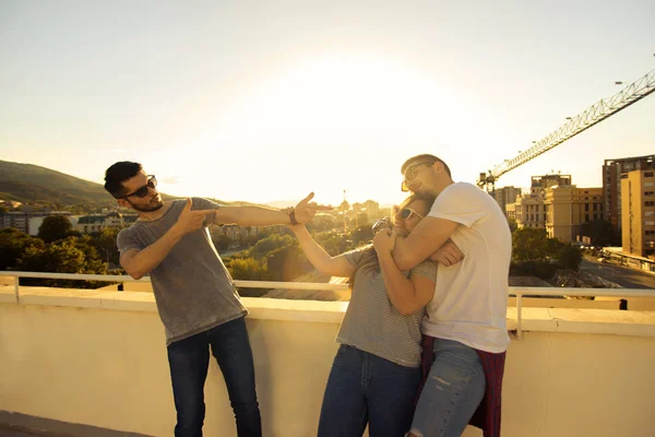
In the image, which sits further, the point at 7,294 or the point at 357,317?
the point at 7,294

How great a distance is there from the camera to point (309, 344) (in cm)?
271

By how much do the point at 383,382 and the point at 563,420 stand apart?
1279mm

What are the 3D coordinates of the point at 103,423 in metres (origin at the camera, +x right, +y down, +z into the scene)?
(-1.76, 1.61, 3.22)

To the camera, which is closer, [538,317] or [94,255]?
[538,317]

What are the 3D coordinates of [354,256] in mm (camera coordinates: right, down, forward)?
(142, 200, 2170)

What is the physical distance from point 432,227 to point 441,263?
0.21 metres

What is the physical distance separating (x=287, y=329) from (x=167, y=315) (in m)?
0.82

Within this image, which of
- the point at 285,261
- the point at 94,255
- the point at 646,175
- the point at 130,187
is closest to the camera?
the point at 130,187

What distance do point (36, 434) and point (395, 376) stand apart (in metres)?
3.20

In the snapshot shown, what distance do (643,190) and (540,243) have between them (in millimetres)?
24340

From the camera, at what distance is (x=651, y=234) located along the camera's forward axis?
7356 centimetres

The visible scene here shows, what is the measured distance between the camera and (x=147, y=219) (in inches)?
93.0

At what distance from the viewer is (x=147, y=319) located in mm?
3057

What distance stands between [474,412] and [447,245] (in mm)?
709

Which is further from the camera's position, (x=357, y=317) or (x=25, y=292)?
(x=25, y=292)

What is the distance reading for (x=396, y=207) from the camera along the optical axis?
2080mm

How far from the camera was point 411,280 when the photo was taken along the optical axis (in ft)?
5.97

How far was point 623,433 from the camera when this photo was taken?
2266 mm

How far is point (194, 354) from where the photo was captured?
2266 millimetres

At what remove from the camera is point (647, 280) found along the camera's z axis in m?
63.8

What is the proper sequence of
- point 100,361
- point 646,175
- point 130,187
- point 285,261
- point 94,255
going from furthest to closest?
point 646,175 > point 285,261 > point 94,255 > point 100,361 > point 130,187

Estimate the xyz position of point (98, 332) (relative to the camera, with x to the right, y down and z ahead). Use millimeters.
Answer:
(-1782, 889, 3191)
